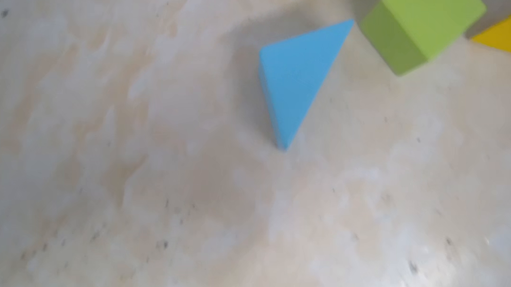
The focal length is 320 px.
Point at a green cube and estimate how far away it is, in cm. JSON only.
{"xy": [429, 8], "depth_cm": 11.8}
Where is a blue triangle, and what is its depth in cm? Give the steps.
Location: (297, 61)
Edge pixels: (259, 54), (320, 86)
Size in pixels = √((320 − 259)² + (86 − 54)²) = 69 px
Real size ≈ 2.6 cm
Distance = focal length × real size / size in pixels = 320 × 2.6 / 69 = 12.1 cm
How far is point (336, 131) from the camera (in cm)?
14.7
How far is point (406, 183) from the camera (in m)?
0.15
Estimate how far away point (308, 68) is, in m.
0.12
